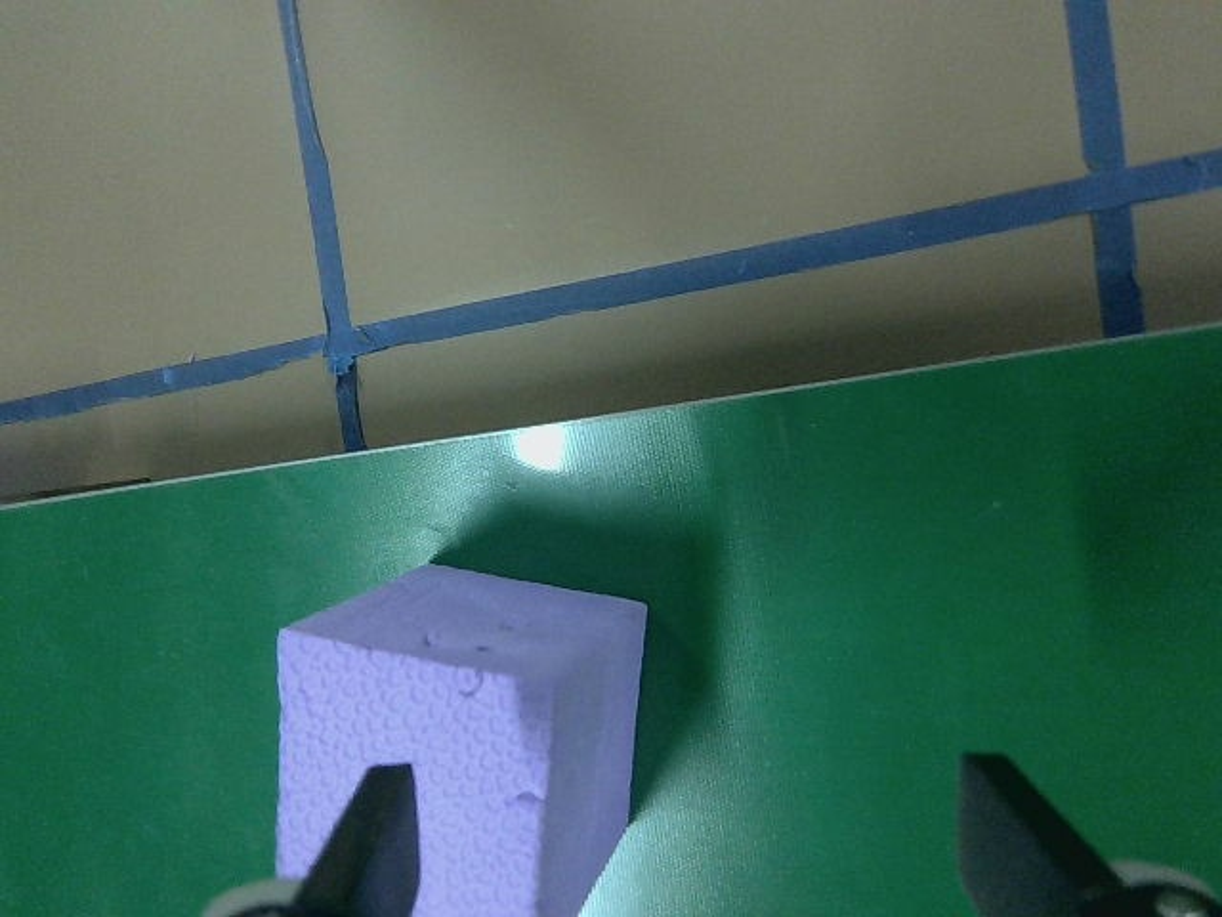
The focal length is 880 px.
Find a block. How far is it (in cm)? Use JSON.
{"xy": [493, 682], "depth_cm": 17.2}
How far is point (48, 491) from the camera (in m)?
0.363
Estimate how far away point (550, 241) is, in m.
0.286
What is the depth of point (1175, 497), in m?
0.180
